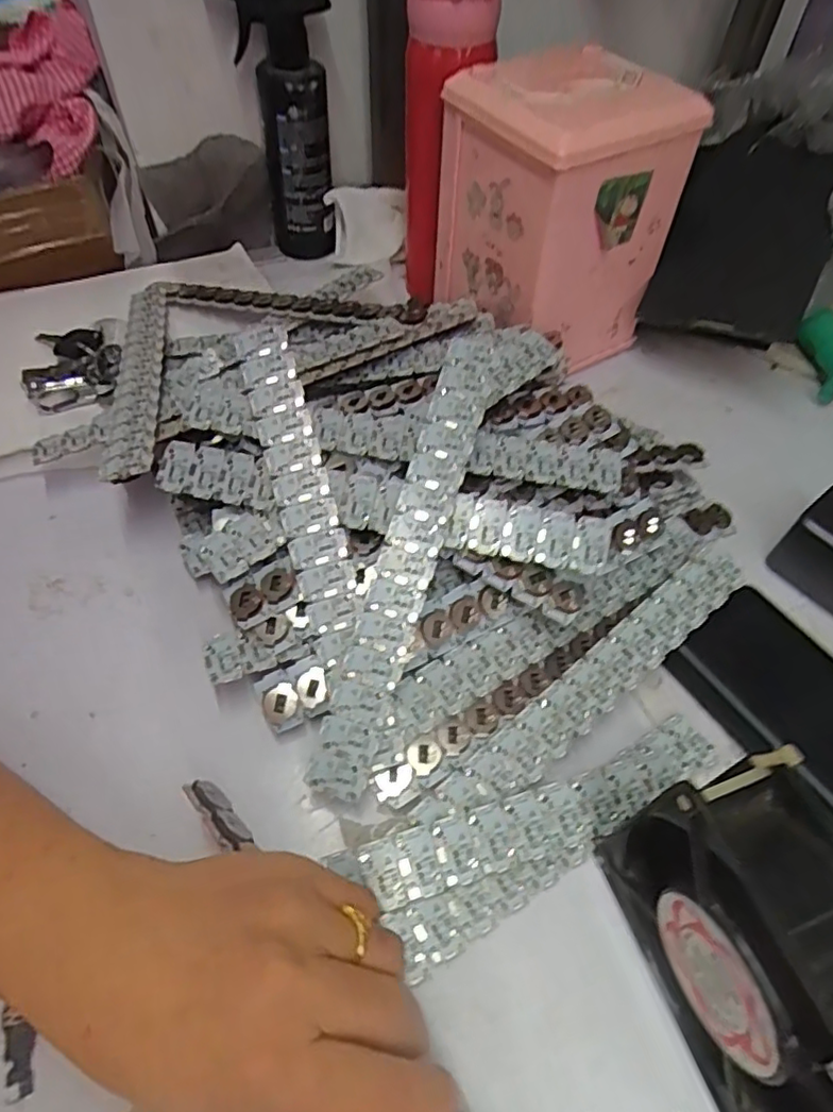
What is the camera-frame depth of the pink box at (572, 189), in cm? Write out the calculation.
Edge pixels: (572, 46), (572, 372)
Real size across the line of sight: about 23.6 cm
Size in the image = 372 - 46 = 326 px
Focal length: about 650 px
Distance = focal length * real size / size in the image = 650 * 23.6 / 326 = 47.1 cm
